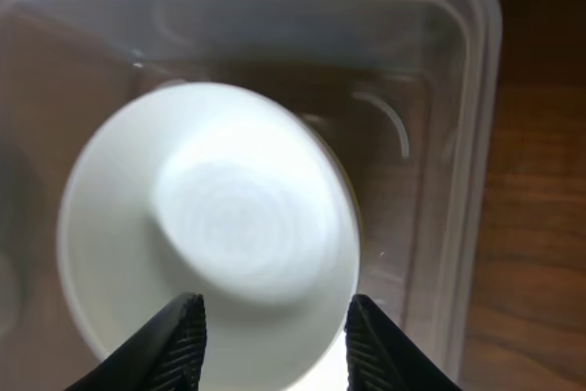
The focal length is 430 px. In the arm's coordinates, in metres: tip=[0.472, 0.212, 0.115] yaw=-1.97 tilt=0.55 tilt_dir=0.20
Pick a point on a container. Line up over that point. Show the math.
Container: pixel (346, 27)
Going straight down, the gripper lands at: (328, 271)
Gap right in the image ≈ 0.004 m
Gap up in the image ≈ 0.091 m
Image right, in the arm's axes = (cos(yaw), sin(yaw)) = (cos(-1.97), sin(-1.97)) = (-0.389, -0.921)
Image up, in the arm's axes = (-sin(yaw), cos(yaw)) = (0.921, -0.389)
Move = gap right × image right + gap up × image up = 0.004 × (-0.389, -0.921) + 0.091 × (0.921, -0.389) = (0.082, -0.039) m
New position = tip + move = (0.472, 0.212) + (0.082, -0.039) = (0.554, 0.173) m
Distance to move = √(0.082² + (-0.039)²) = 0.091 m
Lined up before moving (within 0.02 m)? 0.091 ≥ 0.02, so no
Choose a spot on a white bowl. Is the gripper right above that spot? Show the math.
White bowl: pixel (208, 207)
Going straight down, the gripper lands at: (328, 271)
Gap right in the image ≈ -0.049 m
Gap up in the image ≈ 0.021 m
Image right, in the arm's axes = (cos(yaw), sin(yaw)) = (cos(-1.97), sin(-1.97)) = (-0.389, -0.921)
Image up, in the arm's axes = (-sin(yaw), cos(yaw)) = (0.921, -0.389)
Move = gap right × image right + gap up × image up = -0.049 × (-0.389, -0.921) + 0.021 × (0.921, -0.389) = (0.038, 0.037) m
New position = tip + move = (0.472, 0.212) + (0.038, 0.037) = (0.510, 0.249) m
Distance to move = √(0.038² + 0.037²) = 0.053 m
Lined up (within 0.02 m)? 0.053 ≥ 0.02, so no
